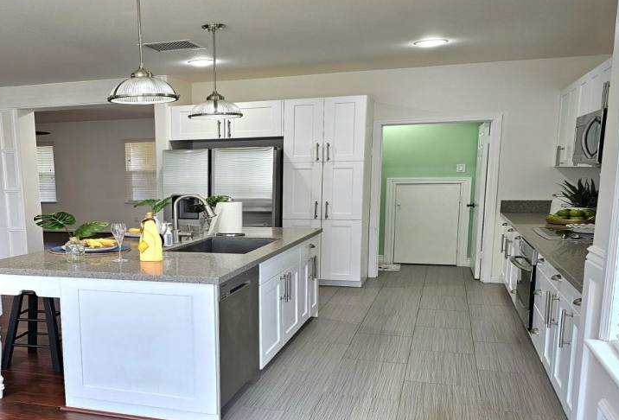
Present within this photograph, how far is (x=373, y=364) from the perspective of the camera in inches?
119

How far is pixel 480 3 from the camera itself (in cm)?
314

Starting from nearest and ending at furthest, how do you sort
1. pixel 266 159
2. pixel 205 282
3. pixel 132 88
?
pixel 205 282, pixel 132 88, pixel 266 159

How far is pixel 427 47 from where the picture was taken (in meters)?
4.26

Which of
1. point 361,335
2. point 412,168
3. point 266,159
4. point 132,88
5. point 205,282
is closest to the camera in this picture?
point 205,282

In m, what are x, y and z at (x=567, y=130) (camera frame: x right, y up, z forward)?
(2.54, 0.79, 4.46)

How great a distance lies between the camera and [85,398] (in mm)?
2355

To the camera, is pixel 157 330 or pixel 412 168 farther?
pixel 412 168

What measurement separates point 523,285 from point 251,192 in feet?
9.42

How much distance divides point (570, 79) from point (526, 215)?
1496mm

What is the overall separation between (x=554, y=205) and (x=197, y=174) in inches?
148

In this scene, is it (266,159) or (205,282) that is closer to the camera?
(205,282)

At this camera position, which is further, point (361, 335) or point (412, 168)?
point (412, 168)

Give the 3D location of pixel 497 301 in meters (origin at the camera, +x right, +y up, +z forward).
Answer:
(1.90, -0.92, 4.52)

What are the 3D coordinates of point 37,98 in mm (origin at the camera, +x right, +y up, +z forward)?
(-3496, 1427, 5698)

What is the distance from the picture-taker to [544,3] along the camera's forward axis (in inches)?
123

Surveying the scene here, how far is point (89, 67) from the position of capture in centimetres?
480

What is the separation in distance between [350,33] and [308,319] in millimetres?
2443

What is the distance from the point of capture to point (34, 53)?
417cm

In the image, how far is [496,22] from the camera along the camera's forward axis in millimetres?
3559

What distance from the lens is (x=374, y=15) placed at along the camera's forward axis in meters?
3.35

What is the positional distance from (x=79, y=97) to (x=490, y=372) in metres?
5.43

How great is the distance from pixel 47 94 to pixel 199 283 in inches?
192
